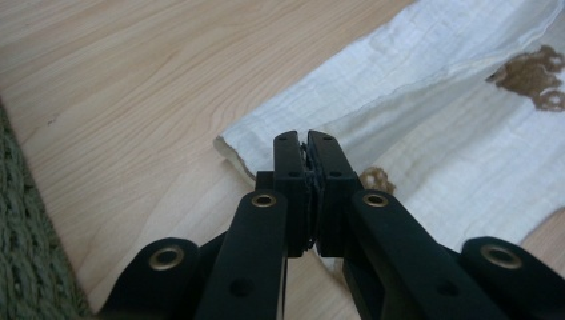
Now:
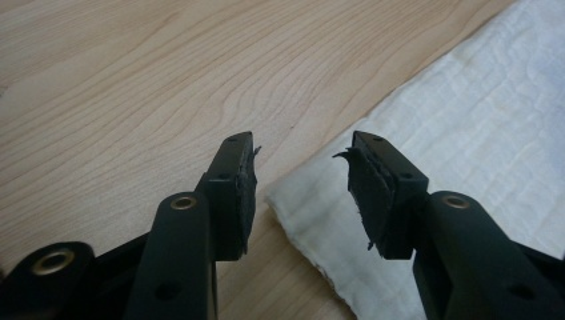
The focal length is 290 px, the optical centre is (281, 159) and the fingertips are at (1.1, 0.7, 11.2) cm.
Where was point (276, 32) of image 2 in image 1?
[253, 59]
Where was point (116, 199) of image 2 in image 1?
[135, 187]
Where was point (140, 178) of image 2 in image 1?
[151, 172]
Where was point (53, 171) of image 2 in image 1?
[91, 170]
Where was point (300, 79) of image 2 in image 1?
[270, 93]
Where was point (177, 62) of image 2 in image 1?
[178, 87]
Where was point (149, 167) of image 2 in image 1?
[158, 164]
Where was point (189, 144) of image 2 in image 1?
[187, 146]
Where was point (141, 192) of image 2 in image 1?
[153, 182]
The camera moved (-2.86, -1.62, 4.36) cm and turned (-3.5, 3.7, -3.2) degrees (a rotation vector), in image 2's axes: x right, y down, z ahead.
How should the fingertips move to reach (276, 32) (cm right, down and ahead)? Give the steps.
In image 1: (253, 59)
Lens distortion: small
Without the rotation = (253, 59) rotated by (3.5, -3.7, 3.2) degrees = (239, 36)
Parallax in x = 239 - 276 = -37 px
Pixels from centre = 239 - 281 = -42 px
Depth = (focal length * move right - pixels from centre * move ahead) / parallax = (290 * (-2.86) - (-42) * 4.36) / (-37) = (-829.4 - (-183.12)) / (-37) = -646.28 / (-37) = 17.5 cm
Right of the camera = (x - centre x) * depth / focal length = (276 - 281) * 17.5 / 290 = -0.3 cm
Down from the camera = (y - centre y) * depth / focal length = (32 - 159) * 17.5 / 290 = -7.7 cm
Offset = (right, down, depth) - fingertips = (-0.3, -7.7, 17.5) - (1.1, 0.7, 11.2) = (-1.4, -8.4, 6.3) cm
Is that point where the fingertips would close? no
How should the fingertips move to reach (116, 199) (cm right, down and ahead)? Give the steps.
In image 1: (135, 187)
Lens distortion: small
Without the rotation = (135, 187) rotated by (3.5, -3.7, 3.2) degrees = (110, 161)
Parallax in y = 161 - 199 = -38 px
Pixels from centre = 161 - 159 = 2 px
Depth = (focal length * move down - pixels from centre * move ahead) / parallax = (290 * (-1.62) - 2 * 4.36) / (-38) = (-469.8 - 8.72) / (-38) = -478.52 / (-38) = 12.6 cm
Right of the camera = (x - centre x) * depth / focal length = (116 - 281) * 12.6 / 290 = -7.2 cm
Down from the camera = (y - centre y) * depth / focal length = (199 - 159) * 12.6 / 290 = 1.7 cm
Offset = (right, down, depth) - fingertips = (-7.2, 1.7, 12.6) - (1.1, 0.7, 11.2) = (-8.3, 1.0, 1.4) cm
Is that point where the fingertips would close? no
